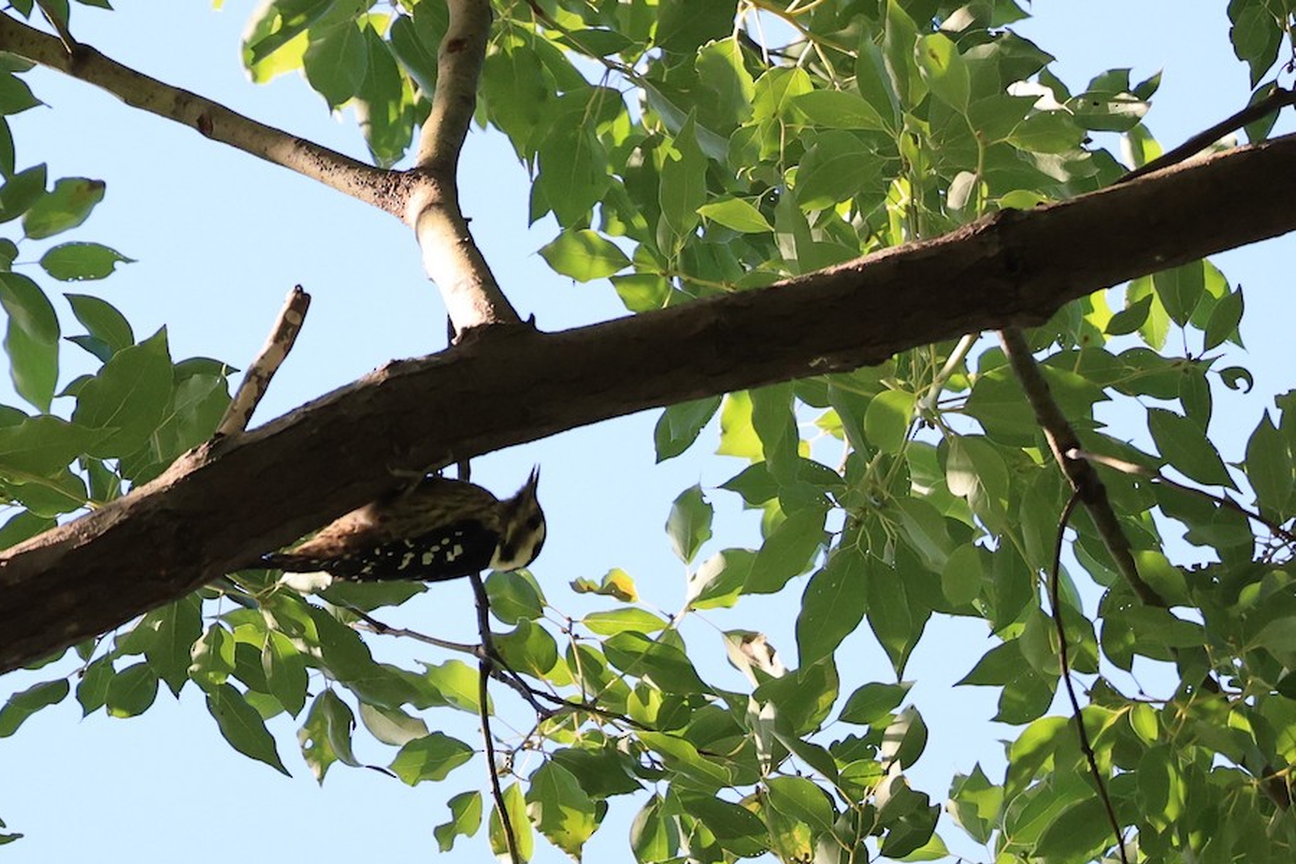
The estimated distance from the diagonal tree branch at x=1074, y=464 to the bird perched on branch at x=425, y=534 is 2 feet.
Looking through the camera, the diagonal tree branch at x=1074, y=464 is about 5 feet away.
In this image, the depth of the bird perched on branch at x=425, y=534 is roughly 6 feet.
